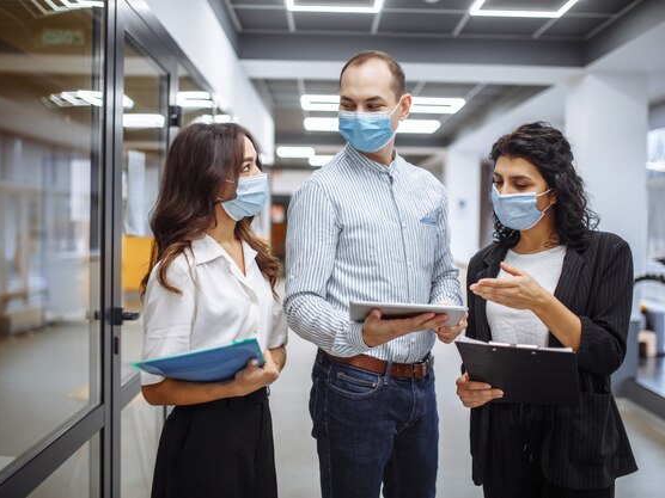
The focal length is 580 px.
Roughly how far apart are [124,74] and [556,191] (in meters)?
1.85

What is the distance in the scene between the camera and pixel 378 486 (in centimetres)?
154

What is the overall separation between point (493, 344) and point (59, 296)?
7.90 meters

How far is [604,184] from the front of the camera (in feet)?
17.0

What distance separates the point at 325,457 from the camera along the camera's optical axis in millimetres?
1553

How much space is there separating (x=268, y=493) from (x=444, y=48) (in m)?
4.80

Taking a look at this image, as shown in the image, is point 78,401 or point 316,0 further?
point 316,0

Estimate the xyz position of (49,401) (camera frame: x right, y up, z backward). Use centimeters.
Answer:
(-223, -121, -458)

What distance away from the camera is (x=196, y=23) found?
359cm

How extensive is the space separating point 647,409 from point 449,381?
5.37 ft

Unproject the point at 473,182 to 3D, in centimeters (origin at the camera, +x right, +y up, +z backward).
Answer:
(293, 140, -1214)

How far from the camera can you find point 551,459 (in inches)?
59.0

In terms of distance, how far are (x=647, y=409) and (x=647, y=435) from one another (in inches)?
17.3

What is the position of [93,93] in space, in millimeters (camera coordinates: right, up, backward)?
(-886, 578, -2162)

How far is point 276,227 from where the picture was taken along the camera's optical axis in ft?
55.1

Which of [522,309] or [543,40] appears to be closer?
[522,309]

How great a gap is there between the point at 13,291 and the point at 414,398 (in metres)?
7.93

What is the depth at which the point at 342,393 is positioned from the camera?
59.4 inches

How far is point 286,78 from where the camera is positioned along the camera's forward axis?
6.54 m

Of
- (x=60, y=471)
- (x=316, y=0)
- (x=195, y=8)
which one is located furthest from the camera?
(x=316, y=0)

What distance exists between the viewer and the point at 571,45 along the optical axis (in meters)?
5.35

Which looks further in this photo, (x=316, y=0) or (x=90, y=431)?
(x=316, y=0)

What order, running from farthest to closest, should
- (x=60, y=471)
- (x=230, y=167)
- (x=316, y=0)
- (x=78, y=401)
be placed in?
(x=316, y=0), (x=78, y=401), (x=60, y=471), (x=230, y=167)
